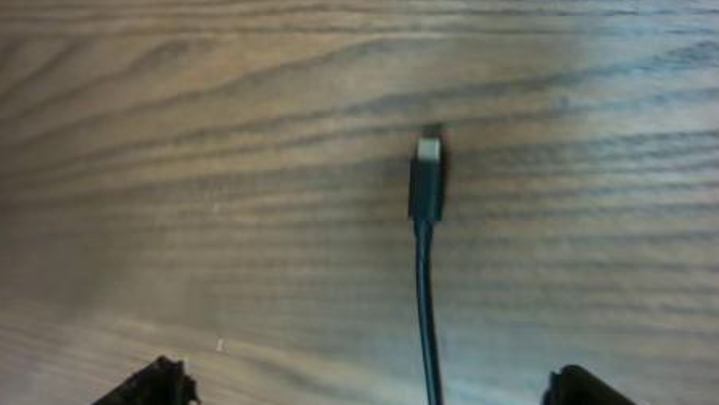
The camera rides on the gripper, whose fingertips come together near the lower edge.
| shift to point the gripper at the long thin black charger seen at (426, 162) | right: 0.016 m; up: 0.011 m |
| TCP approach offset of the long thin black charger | 0.090 m |
